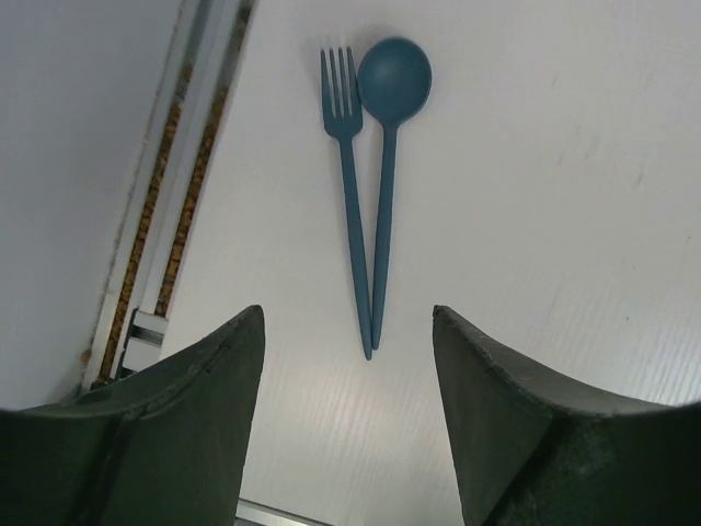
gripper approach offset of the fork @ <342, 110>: 14.5 cm.
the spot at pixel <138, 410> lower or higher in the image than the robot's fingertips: Lower.
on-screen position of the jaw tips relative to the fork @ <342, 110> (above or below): Below.
